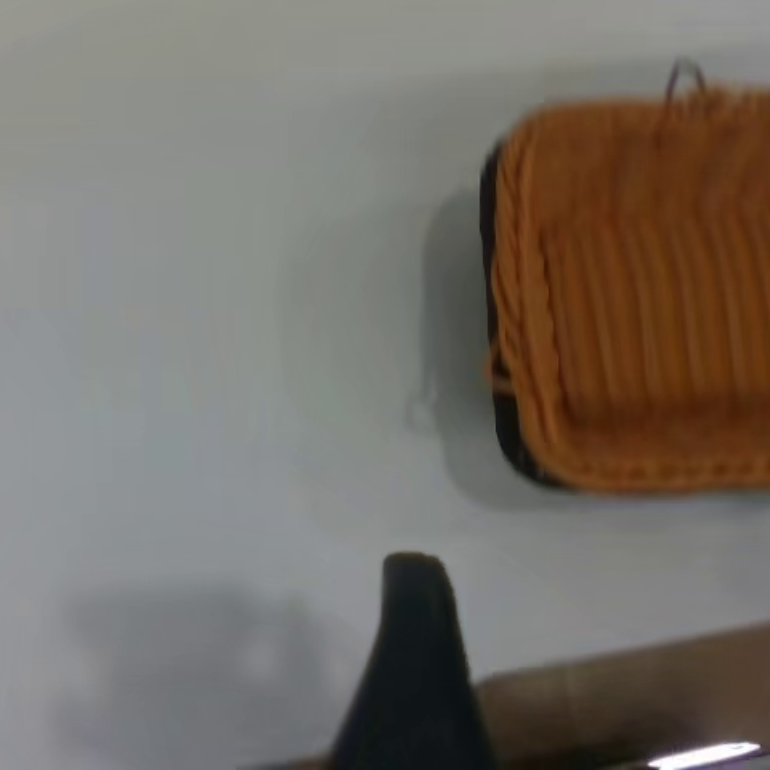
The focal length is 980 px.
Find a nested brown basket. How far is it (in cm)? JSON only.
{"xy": [656, 289], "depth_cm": 57.4}
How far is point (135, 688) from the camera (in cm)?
54.7
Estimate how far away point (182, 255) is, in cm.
62.2
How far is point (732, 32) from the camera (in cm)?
68.1
